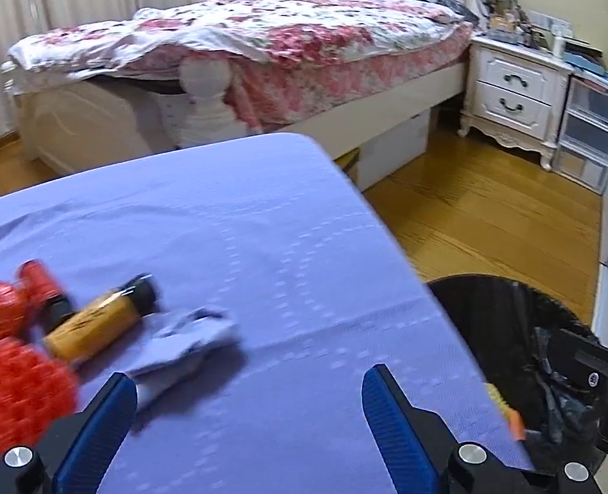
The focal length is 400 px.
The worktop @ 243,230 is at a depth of 26.9 cm.
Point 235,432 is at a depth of 15.6 cm.
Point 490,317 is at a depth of 41.8 cm.
